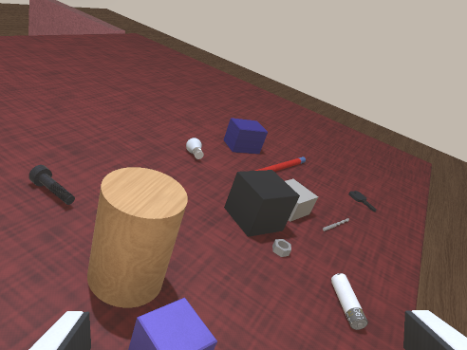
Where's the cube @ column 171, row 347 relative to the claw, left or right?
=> Left for the cube @ column 171, row 347.
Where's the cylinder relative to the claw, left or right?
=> Left for the cylinder.
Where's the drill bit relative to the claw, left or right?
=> Right for the drill bit.
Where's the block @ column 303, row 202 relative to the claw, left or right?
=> Right for the block @ column 303, row 202.
